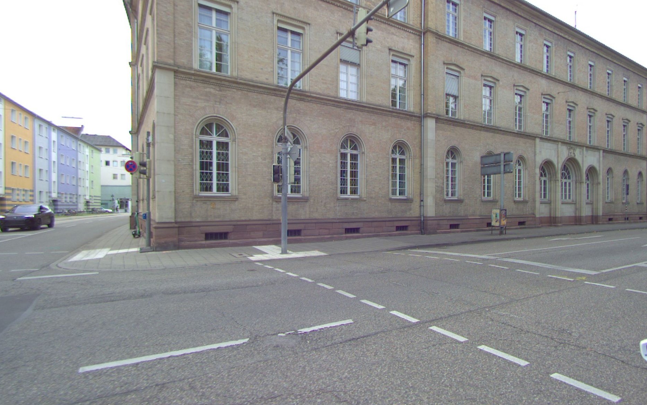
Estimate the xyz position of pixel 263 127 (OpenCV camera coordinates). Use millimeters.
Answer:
(-2329, -2798, 13405)

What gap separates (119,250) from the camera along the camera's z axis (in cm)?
1190

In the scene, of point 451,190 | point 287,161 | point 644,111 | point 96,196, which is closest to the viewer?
point 287,161

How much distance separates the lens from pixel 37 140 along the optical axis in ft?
144

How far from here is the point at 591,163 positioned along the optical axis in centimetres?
2727

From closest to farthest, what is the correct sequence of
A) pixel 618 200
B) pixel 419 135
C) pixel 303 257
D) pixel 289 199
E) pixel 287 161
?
pixel 303 257, pixel 287 161, pixel 289 199, pixel 419 135, pixel 618 200

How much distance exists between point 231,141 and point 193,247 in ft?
13.0

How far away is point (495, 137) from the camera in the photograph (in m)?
20.7

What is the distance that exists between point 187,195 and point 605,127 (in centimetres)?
3407

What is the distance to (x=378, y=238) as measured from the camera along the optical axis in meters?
15.0

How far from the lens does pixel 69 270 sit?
28.9 feet

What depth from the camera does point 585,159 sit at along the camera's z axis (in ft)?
88.2

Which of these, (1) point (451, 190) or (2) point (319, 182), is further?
(1) point (451, 190)

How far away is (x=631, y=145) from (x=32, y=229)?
48051 mm

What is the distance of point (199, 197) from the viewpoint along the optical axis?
479 inches

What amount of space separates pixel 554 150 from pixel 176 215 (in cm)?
2511

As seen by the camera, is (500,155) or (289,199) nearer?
(289,199)

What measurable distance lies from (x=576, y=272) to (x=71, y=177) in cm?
6722

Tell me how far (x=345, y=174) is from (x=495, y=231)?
355 inches

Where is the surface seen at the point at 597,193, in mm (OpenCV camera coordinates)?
(22329, -746, 27868)

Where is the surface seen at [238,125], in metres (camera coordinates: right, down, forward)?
(-3.18, -2.77, 12.93)

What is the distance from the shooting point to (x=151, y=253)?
10792mm

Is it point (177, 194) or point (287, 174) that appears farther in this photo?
point (287, 174)
